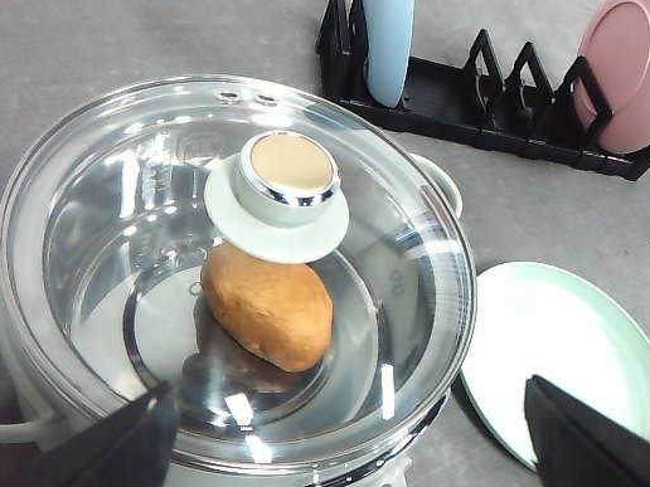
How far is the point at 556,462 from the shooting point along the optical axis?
106mm

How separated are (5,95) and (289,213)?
0.366 m

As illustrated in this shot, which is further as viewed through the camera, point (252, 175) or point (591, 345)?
point (591, 345)

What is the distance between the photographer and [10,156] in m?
0.465

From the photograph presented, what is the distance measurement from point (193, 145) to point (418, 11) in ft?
1.789

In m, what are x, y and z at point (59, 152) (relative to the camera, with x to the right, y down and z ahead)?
(-0.134, -0.046, 0.302)

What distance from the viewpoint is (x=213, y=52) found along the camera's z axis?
2.011 ft

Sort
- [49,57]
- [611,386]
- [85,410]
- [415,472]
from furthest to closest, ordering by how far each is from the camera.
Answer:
1. [49,57]
2. [611,386]
3. [415,472]
4. [85,410]

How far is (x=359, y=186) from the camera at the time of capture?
0.387 metres

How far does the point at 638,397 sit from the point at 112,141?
18.32 inches

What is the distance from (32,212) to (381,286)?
218 millimetres

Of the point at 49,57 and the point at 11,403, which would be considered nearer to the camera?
the point at 11,403

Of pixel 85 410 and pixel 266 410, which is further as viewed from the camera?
pixel 266 410

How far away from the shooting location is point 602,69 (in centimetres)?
64.6

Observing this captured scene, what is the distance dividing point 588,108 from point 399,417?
0.529m

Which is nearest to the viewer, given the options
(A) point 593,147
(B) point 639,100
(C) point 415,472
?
(C) point 415,472

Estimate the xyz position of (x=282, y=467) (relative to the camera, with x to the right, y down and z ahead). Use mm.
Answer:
(-17, 93, 238)

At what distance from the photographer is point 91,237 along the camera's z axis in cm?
33.3

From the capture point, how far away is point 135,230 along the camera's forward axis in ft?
1.204

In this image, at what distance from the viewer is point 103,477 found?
9.4 cm

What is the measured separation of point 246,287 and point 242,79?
131 millimetres

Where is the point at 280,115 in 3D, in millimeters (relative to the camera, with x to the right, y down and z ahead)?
(-28, -81, 365)

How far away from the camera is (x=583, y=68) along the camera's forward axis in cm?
66.5
